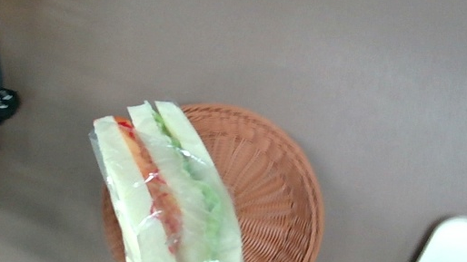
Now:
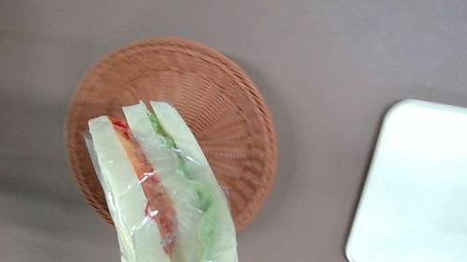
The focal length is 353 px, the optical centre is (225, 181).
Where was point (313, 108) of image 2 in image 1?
[363, 203]
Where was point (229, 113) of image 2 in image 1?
[277, 190]
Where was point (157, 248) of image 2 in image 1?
moved
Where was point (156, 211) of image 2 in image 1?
moved
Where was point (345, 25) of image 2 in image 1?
[413, 131]
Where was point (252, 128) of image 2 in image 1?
[297, 210]
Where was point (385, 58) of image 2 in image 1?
[447, 171]
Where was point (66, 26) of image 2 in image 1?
[132, 69]
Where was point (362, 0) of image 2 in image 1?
[436, 111]
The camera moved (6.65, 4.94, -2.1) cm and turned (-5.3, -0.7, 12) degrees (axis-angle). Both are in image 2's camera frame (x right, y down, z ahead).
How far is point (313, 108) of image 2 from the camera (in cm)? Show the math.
Same point in image 1: (363, 203)
Lens distortion: small
Corrected for the turn = (363, 203) rotated by (5.3, 0.7, -12) degrees = (366, 141)
Parallax in x = 366 - 313 = 53 px
Pixels from centre = 366 - 225 = 141 px
Depth = (focal length * move right - pixels from centre * move ahead) / parallax = (353 * 6.65 - 141 * (-2.1)) / 53 = (2347.45 - (-296.1)) / 53 = 2643.55 / 53 = 49.9 cm
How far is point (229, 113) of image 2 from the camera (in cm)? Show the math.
Same point in image 1: (277, 190)
Lens distortion: small
Corrected for the turn = (277, 190) rotated by (5.3, 0.7, -12) degrees = (279, 146)
Parallax in x = 279 - 229 = 50 px
Pixels from centre = 279 - 225 = 54 px
Depth = (focal length * move right - pixels from centre * move ahead) / parallax = (353 * 6.65 - 54 * (-2.1)) / 50 = (2347.45 - (-113.4)) / 50 = 2460.85 / 50 = 49.2 cm
